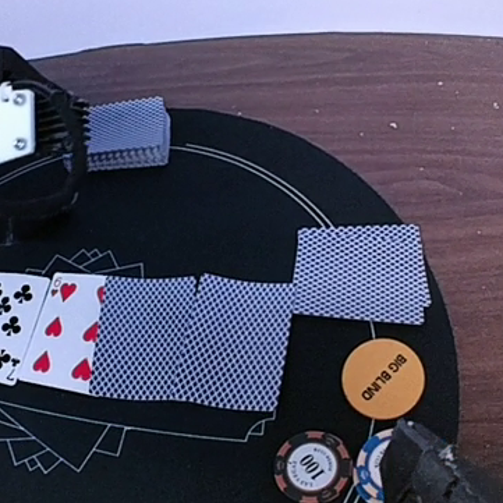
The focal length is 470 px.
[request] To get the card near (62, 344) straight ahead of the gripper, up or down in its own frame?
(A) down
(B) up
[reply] (A) down
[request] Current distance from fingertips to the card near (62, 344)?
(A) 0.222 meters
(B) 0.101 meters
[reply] (A) 0.222 meters
